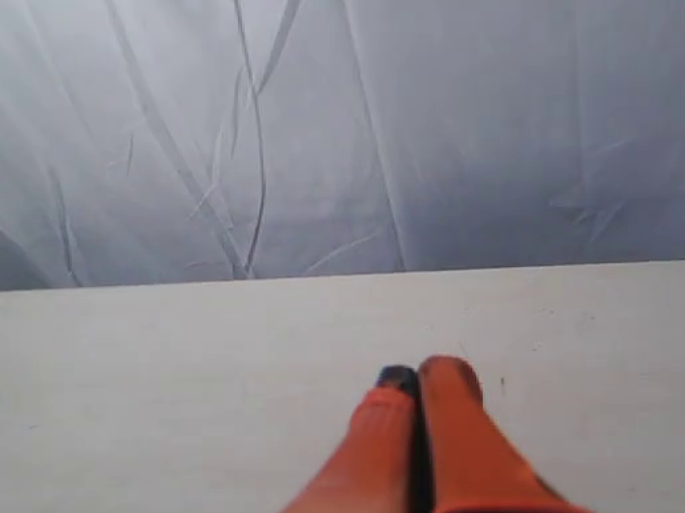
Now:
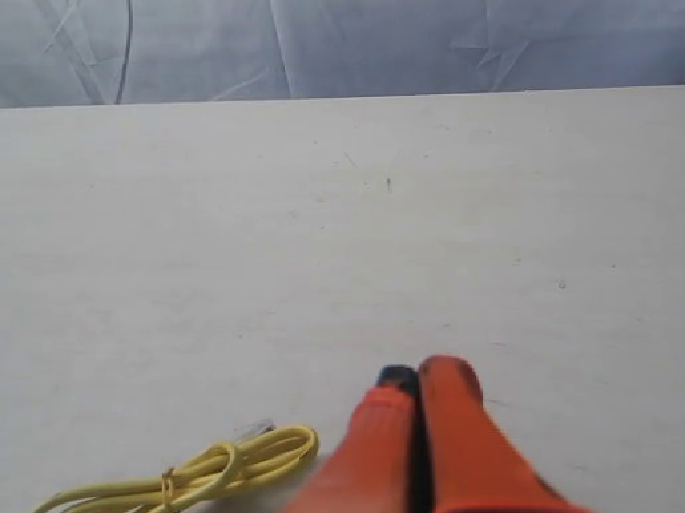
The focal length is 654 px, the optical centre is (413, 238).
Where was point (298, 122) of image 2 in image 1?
[416, 303]
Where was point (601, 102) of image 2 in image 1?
out of view
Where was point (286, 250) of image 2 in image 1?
hidden
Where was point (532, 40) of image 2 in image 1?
[629, 201]
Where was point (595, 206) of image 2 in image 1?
out of view
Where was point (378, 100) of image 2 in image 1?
[486, 275]
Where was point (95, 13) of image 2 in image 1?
[233, 189]
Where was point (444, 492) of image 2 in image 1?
on the gripper
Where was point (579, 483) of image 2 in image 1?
out of view
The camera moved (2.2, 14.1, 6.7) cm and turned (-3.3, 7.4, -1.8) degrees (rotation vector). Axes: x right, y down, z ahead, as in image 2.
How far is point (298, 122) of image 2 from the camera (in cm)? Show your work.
Same point in image 1: (416, 303)
Lens distortion: small
Corrected for the turn = (416, 303) rotated by (3.3, -7.4, 1.8) degrees = (330, 264)
Disparity in y = 264 − 122 = 142 px
Pixels from centre = 264 − 238 = 26 px
Depth = (focal length × move down − pixels from centre × move ahead) / disparity = (654 × 14.1 − 26 × 6.7) / 142 = (9221.4 − 174.2) / 142 = 9047.2 / 142 = 63.7 cm
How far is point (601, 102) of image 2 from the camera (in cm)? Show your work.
Same point in image 1: out of view, so can't triangulate
Depth by eye ≈ 62.2 cm
